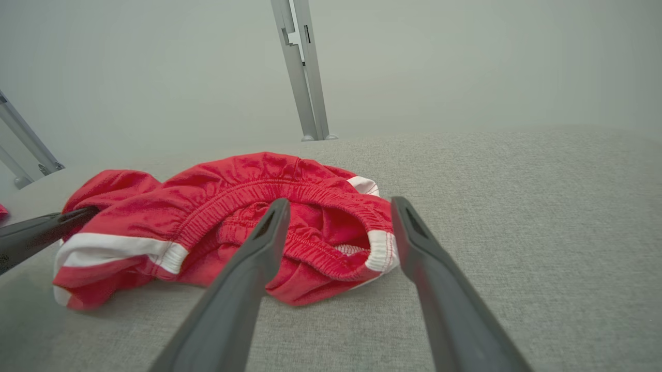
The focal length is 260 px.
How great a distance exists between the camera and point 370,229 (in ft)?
0.51

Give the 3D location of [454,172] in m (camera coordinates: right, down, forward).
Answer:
(0.132, -0.013, 0.272)

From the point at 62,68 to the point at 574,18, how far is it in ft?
4.13

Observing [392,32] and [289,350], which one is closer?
[289,350]

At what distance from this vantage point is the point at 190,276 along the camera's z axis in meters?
0.19

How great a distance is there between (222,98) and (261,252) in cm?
70.7

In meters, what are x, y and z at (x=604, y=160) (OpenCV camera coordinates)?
(0.289, -0.026, 0.258)

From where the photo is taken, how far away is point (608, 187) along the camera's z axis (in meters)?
0.22

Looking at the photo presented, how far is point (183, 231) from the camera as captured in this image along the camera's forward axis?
17.3cm

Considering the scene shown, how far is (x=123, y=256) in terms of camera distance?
162mm

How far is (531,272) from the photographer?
170 mm

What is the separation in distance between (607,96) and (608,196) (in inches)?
20.67

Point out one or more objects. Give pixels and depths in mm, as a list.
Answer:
- garment (243, 206): 186 mm

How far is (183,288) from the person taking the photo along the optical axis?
0.20 metres

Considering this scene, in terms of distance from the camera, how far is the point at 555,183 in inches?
9.34

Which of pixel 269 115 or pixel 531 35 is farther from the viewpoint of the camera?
pixel 269 115

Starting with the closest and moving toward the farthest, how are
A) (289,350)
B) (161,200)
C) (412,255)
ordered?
(412,255) → (289,350) → (161,200)

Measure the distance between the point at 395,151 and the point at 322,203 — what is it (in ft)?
0.60
